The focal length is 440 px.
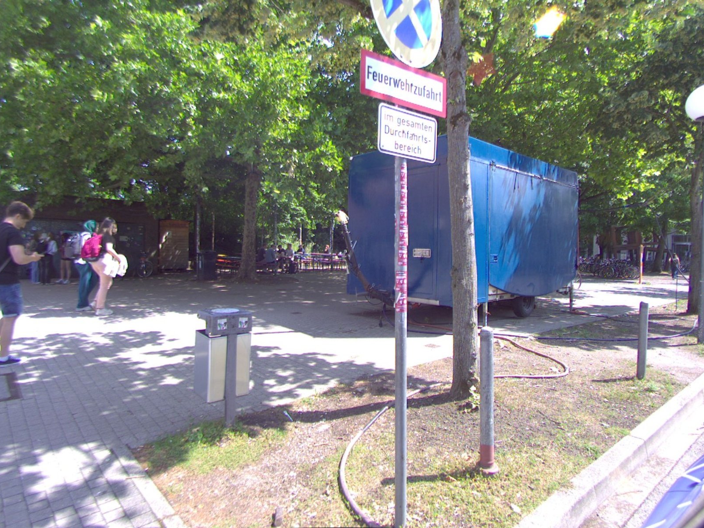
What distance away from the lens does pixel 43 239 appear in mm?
14416

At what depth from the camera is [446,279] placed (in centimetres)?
678

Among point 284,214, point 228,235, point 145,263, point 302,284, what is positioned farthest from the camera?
point 228,235

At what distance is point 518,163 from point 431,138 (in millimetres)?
6076

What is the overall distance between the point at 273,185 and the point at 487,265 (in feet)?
13.4

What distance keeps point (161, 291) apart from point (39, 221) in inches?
318

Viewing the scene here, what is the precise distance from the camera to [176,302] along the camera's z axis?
30.3 ft

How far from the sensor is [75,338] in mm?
5944

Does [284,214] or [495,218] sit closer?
[495,218]

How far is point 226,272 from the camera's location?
20261 mm

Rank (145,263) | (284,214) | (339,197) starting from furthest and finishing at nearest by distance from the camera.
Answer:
1. (284,214)
2. (145,263)
3. (339,197)

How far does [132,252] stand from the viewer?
18692 millimetres

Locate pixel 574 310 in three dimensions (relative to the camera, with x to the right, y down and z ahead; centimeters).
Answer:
(482, 98, 956)

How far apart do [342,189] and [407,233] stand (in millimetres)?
3092

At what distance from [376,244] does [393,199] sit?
0.85 metres

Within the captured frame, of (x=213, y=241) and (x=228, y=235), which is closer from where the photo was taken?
(x=213, y=241)

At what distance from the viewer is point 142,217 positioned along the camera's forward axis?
61.8ft

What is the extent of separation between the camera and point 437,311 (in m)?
8.98

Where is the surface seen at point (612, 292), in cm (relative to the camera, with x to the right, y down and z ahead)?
(862, 91, 1461)

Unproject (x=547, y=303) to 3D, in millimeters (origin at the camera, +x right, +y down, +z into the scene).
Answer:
(4896, 955, 11054)

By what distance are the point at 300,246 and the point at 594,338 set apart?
66.6 ft

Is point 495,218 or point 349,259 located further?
point 495,218

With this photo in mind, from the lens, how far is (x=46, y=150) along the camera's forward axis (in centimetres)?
1206
